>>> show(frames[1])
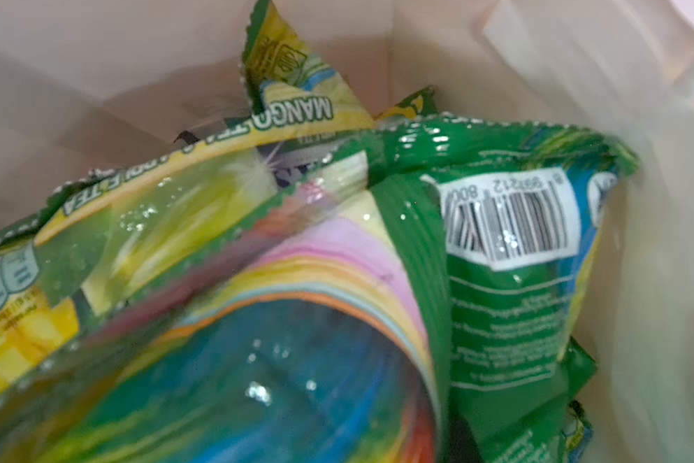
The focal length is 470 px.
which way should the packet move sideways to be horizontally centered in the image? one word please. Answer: Right.
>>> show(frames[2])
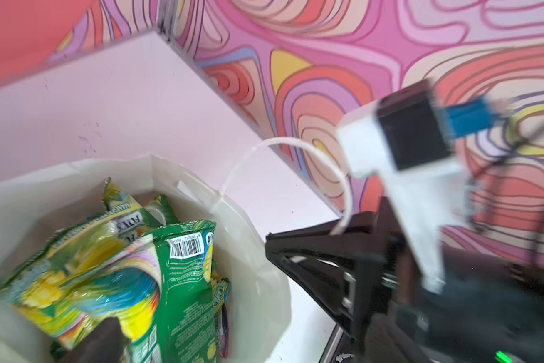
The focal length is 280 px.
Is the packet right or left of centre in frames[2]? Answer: Left.
